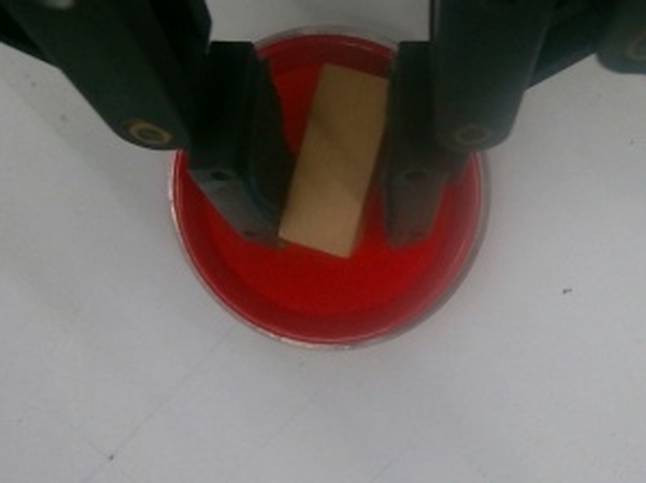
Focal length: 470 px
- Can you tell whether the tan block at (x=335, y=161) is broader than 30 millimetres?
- no
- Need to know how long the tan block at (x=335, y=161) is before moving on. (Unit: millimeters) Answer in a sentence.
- The real-world length of the tan block at (x=335, y=161) comes to approximately 36 millimetres.
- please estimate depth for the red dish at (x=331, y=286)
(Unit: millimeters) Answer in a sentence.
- From the lens, the red dish at (x=331, y=286) is about 121 millimetres away.
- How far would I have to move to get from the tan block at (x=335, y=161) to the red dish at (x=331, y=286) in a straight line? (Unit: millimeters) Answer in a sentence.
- The distance from the tan block at (x=335, y=161) to the red dish at (x=331, y=286) is 40 millimetres.
